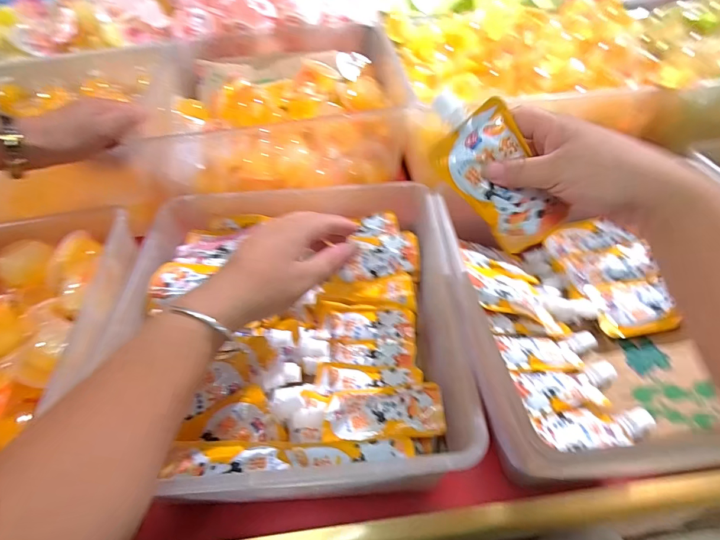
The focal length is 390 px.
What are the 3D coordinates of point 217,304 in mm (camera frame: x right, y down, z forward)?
(-92, 22, 249)

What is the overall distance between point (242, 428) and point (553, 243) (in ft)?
1.348

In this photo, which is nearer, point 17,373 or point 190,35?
point 17,373

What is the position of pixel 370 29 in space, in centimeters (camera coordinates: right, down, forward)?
(1.5, -36.0, 57.6)

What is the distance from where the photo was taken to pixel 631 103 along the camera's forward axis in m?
0.421

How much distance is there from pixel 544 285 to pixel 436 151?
25.4 centimetres

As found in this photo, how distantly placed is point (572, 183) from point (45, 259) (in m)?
0.472

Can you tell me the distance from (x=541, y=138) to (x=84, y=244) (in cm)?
44.2

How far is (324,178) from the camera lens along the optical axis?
17.80 inches

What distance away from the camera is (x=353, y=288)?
0.438 m

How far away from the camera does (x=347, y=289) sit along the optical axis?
438 millimetres

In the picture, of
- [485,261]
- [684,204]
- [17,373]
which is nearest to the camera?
[684,204]

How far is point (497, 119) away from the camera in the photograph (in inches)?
10.90

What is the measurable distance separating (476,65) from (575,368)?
0.397m

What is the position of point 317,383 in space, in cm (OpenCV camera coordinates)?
(-4.2, 11.2, 38.3)

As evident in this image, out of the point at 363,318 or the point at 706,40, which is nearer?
the point at 363,318

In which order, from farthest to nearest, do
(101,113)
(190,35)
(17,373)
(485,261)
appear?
1. (190,35)
2. (485,261)
3. (101,113)
4. (17,373)

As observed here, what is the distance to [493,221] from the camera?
29.4 centimetres

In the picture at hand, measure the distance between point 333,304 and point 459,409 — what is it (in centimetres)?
16.7

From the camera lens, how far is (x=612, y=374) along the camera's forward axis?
1.221 feet

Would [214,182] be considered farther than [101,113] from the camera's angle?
Yes

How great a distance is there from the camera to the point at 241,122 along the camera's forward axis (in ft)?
1.608

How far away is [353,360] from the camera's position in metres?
0.393
